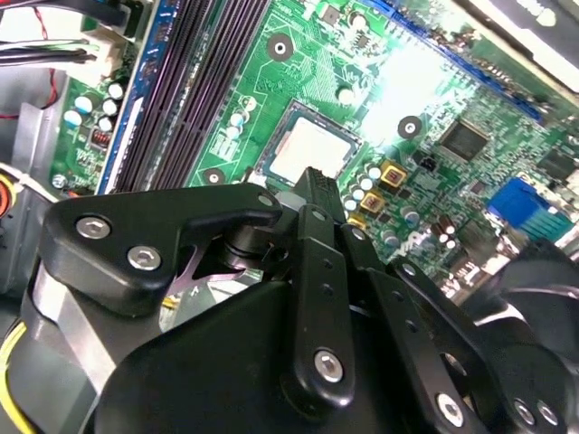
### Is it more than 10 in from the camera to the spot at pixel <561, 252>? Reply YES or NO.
NO

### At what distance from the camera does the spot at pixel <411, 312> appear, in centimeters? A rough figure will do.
Roughly 9 cm.

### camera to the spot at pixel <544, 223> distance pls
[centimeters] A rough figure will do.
It's about 18 cm away.

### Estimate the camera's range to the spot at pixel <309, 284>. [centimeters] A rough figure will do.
Estimated at 8 cm.

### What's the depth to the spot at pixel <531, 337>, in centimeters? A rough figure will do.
Maybe 14 cm.

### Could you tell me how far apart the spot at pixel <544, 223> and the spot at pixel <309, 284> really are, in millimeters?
roughly 154 mm

